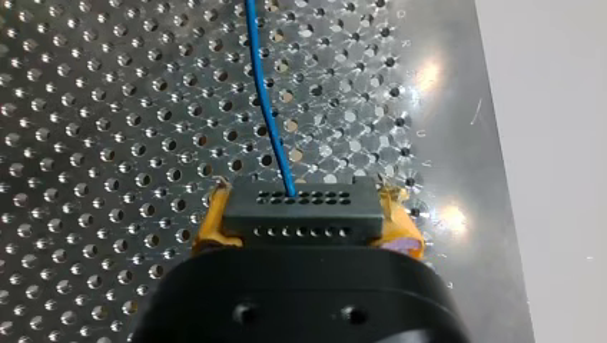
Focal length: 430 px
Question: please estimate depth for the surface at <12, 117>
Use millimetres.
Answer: ~288 millimeters.

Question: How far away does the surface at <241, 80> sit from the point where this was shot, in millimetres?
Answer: ~290 millimeters.

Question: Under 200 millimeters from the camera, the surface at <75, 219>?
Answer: No.

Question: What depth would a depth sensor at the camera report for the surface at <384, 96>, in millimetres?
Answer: ~302 millimeters.

